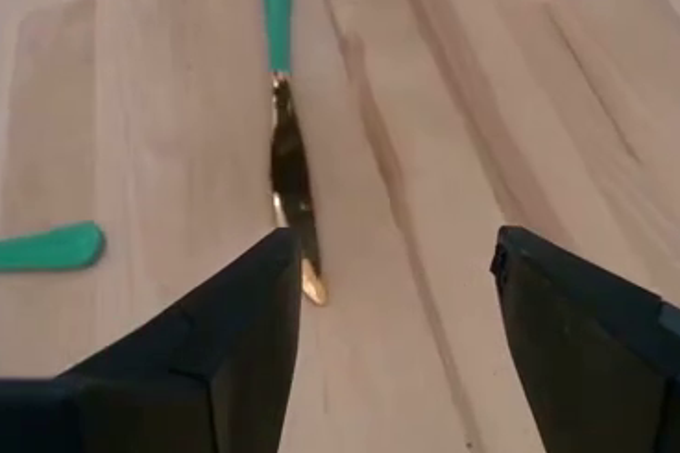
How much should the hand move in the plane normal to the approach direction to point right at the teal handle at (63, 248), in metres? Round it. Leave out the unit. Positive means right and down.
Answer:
-0.14, 0.08
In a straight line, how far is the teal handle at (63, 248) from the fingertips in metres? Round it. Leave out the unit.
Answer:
0.22
